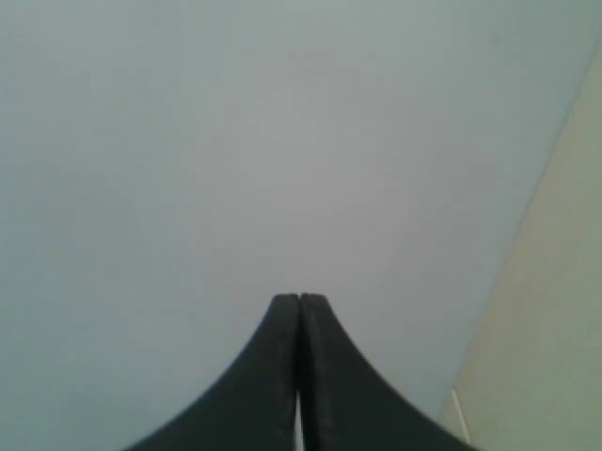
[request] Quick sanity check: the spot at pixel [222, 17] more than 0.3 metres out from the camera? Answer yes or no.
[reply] Yes.
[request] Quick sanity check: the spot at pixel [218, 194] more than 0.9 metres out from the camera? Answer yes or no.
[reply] No.
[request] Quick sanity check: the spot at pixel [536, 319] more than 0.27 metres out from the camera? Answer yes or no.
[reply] Yes.
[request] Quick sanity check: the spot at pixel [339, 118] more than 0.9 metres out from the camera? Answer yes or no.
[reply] No.
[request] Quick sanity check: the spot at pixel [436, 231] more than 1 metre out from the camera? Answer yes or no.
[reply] No.
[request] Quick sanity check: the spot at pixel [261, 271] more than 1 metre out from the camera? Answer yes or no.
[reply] No.
